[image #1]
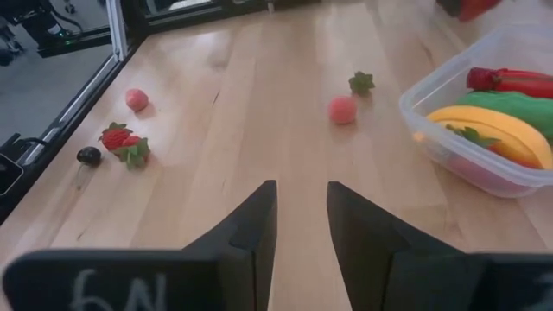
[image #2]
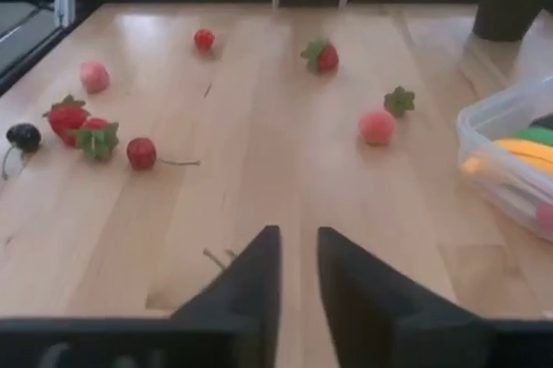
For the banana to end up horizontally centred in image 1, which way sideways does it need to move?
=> left
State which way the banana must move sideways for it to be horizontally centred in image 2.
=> left
